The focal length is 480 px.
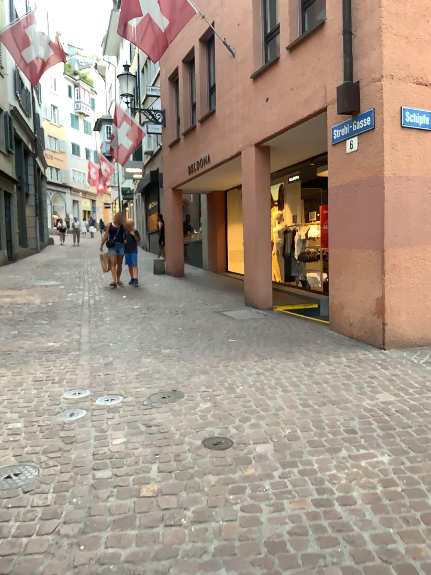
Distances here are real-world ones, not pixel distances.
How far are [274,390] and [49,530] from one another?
6.94 feet

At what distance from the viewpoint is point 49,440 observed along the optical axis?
9.86 feet

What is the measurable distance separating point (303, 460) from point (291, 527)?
2.07 ft

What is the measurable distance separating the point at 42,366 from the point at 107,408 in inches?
51.1

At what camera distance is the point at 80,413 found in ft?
11.3

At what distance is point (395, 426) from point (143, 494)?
166cm

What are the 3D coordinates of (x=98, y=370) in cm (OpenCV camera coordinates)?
(-106, 82, 443)

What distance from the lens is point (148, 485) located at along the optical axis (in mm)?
2467

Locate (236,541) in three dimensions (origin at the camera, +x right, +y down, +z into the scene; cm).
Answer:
(9, 108, 200)

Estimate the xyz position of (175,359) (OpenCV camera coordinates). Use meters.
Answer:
(-0.39, 0.78, 4.82)

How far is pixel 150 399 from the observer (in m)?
3.71

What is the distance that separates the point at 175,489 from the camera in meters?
2.41

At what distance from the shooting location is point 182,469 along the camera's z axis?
262 cm

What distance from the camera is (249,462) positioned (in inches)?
105

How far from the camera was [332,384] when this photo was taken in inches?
156

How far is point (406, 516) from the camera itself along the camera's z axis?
2.12 meters
